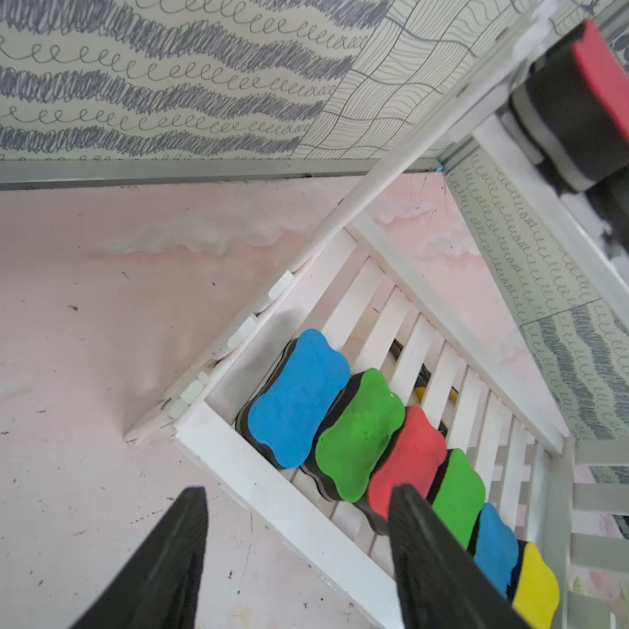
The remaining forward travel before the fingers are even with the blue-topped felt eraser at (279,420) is 7.7 centimeters.
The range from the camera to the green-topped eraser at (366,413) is 20.9 centimeters.
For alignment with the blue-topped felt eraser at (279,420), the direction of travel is left.
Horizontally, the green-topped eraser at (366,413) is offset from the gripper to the right.
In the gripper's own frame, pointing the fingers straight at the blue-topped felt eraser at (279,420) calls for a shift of 1.0 centimeters left and 4.5 centimeters down.
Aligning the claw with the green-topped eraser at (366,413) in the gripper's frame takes 4.0 centimeters right and 5.9 centimeters down.
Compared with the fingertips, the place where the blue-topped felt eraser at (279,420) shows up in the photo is higher.
